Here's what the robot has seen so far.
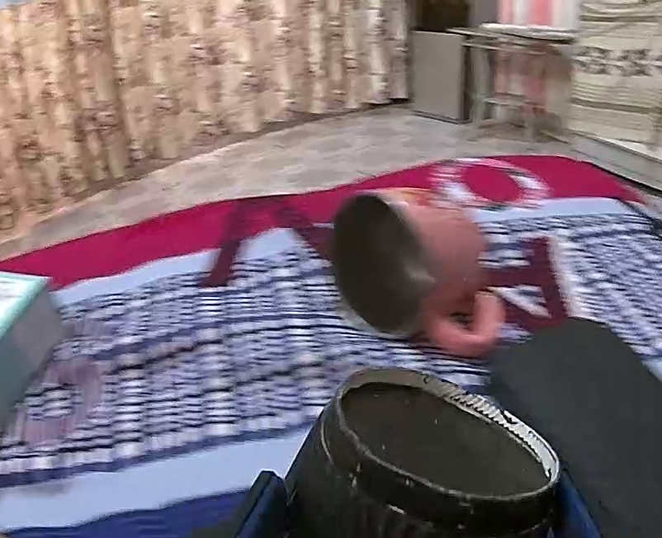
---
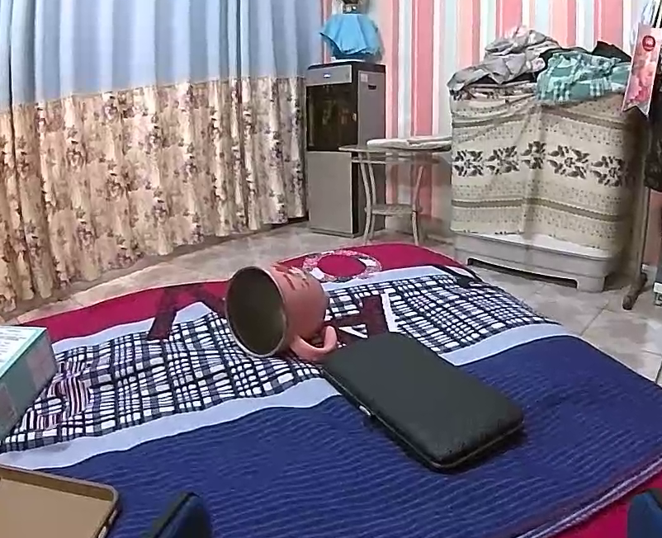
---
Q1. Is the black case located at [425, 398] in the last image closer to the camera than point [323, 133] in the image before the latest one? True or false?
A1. True

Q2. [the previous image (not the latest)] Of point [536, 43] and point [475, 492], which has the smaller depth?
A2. Point [475, 492]

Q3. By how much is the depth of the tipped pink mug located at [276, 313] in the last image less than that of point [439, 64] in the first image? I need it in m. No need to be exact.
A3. 2.2 m

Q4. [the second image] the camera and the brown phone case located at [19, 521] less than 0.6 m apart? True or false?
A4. True

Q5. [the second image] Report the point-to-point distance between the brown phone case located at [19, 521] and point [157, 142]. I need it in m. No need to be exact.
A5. 2.6 m

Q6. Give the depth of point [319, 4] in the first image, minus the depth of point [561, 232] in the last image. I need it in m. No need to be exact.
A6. 0.5 m

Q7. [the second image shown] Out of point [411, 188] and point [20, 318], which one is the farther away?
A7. Point [411, 188]

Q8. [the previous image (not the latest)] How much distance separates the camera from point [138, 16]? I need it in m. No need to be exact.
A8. 2.0 m

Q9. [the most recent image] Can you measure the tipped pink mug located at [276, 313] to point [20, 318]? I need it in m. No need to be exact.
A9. 2.2 m

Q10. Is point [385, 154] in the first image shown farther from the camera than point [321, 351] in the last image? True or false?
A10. True

